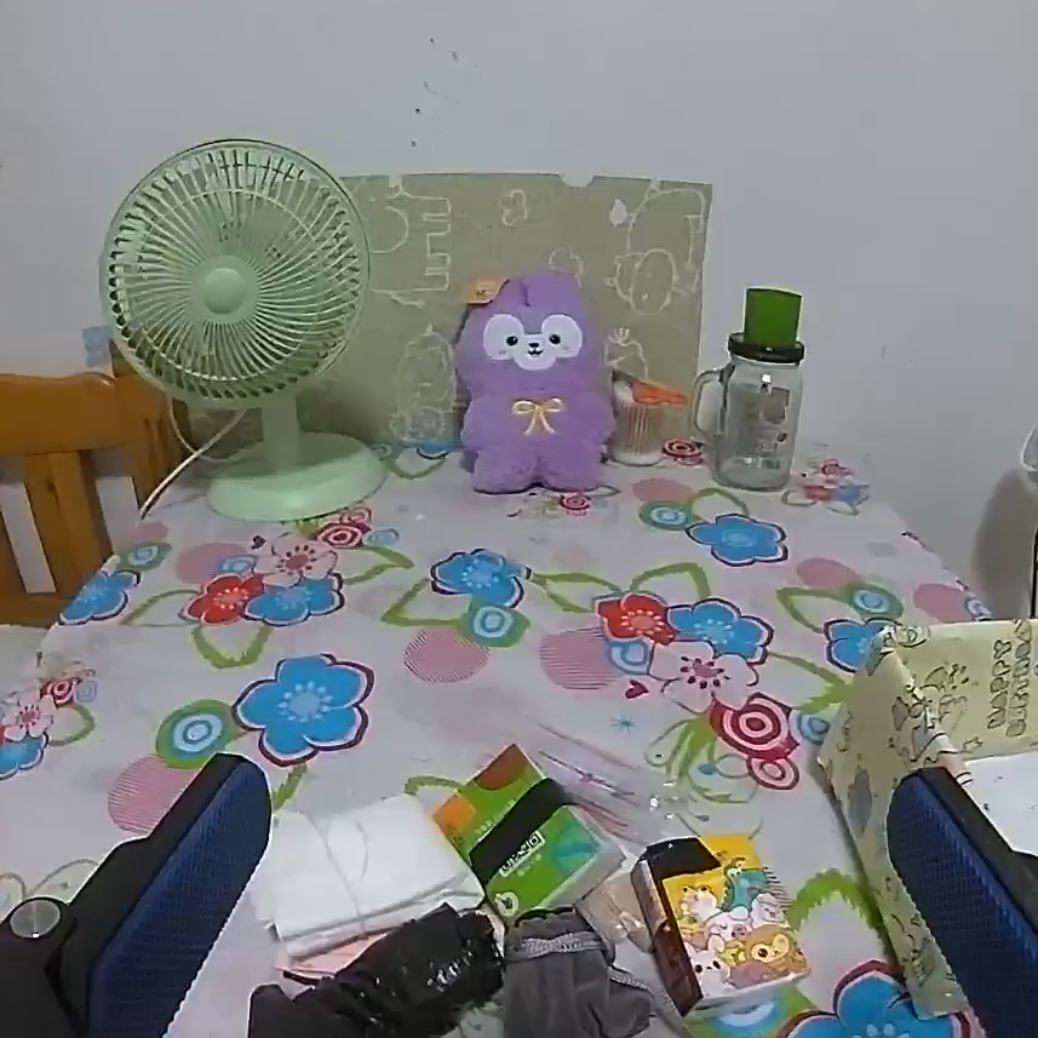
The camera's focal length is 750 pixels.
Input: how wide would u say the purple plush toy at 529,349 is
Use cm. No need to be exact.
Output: 13 cm
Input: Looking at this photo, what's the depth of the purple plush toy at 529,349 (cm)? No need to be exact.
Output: 66 cm
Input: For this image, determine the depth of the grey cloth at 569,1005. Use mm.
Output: 227 mm
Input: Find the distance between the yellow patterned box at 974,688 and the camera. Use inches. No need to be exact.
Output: 13 in
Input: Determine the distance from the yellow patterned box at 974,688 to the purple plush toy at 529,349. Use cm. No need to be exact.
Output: 48 cm
